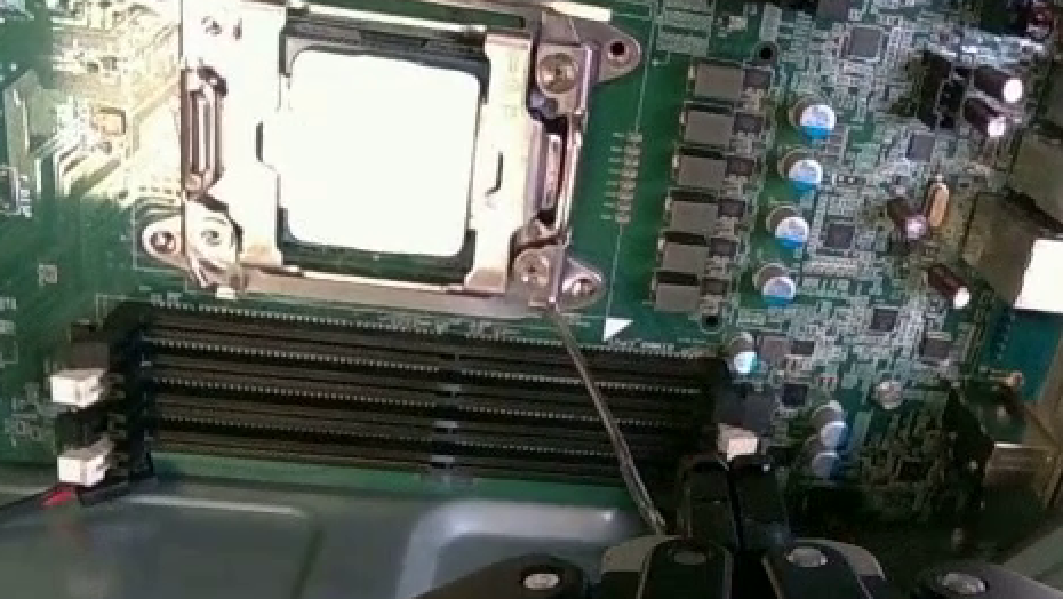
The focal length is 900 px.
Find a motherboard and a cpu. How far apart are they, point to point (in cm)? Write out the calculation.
Motherboard: pixel (885, 142), depth ≈ 20.8 cm
Cpu: pixel (378, 149), depth ≈ 18.8 cm
Gap across the image ≈ 11.1 cm
Depth gap = 20.8 - 18.8 = 2.0 cm
Distance = sqrt(gap across the image^2 + depth gap^2) = sqrt(11.1^2 + 2.0^2) = 11.3 cm
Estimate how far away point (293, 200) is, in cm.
19.1
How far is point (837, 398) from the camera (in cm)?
23.1
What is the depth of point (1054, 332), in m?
0.215
